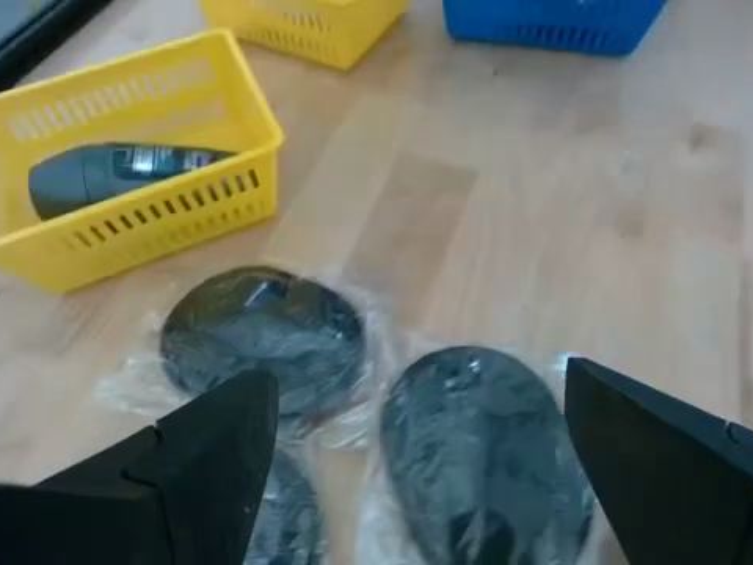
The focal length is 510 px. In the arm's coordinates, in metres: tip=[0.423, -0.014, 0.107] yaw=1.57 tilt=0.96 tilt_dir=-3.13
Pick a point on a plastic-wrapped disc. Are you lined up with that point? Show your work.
Plastic-wrapped disc: pixel (490, 487)
Where the gripper would land if lowered vertically: (404, 497)
Error right in the image ≈ 0.034 m
Error up in the image ≈ 0.003 m
Image right, in the arm's axes = (cos(yaw), sin(yaw)) = (cos(1.57), sin(1.57)) = (0.001, 1.000)
Image up, in the arm's axes = (-sin(yaw), cos(yaw)) = (-1.000, 0.001)
Move = error right × image right + error up × image up = 0.034 × (0.001, 1.000) + 0.003 × (-1.000, 0.001) = (-0.003, 0.034) m
New position = tip + move = (0.423, -0.014) + (-0.003, 0.034) = (0.420, 0.020) m
Distance to move = √((-0.003)² + 0.034²) = 0.034 m
Lined up (within 0.02 m)? 0.034 ≥ 0.02, so no
